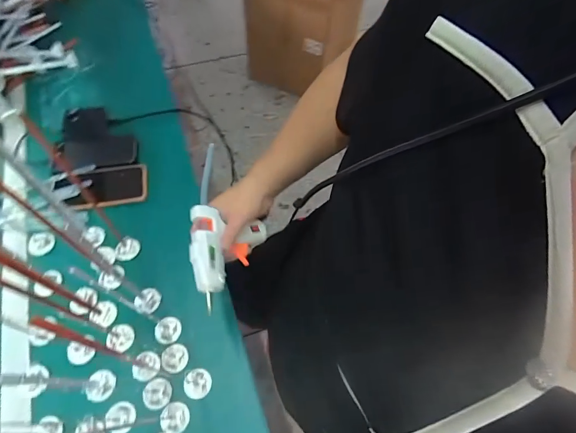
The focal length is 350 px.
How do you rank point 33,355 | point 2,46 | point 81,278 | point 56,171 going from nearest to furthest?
point 33,355
point 81,278
point 56,171
point 2,46

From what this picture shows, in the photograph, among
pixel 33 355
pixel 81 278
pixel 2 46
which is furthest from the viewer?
pixel 2 46

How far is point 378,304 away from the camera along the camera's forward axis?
2.277ft

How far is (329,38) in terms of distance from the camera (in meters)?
1.482

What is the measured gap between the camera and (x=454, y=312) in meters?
0.654

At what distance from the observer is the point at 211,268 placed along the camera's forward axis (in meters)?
0.416

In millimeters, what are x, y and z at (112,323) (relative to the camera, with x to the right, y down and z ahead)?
(-273, 166, 543)

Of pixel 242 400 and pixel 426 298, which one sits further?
pixel 426 298

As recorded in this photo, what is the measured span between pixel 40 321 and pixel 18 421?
0.430ft

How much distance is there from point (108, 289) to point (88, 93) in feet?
1.572

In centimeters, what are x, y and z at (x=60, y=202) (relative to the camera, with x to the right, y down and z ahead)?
(-40.5, -2.5, 62.4)

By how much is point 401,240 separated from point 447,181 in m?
0.138

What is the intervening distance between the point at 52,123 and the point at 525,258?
0.921 meters

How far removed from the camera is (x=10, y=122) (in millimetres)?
684

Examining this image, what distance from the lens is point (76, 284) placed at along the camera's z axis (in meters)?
0.561

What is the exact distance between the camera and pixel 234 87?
172.4 centimetres

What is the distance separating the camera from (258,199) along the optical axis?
0.472 metres

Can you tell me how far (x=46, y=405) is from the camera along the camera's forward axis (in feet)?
1.574

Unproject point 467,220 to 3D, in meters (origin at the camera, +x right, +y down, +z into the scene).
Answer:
(0.330, 0.008, 0.643)

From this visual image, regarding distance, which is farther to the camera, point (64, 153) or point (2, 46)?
point (2, 46)

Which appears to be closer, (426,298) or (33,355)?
(33,355)

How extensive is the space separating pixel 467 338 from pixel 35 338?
71.1cm

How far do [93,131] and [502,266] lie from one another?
0.807 meters
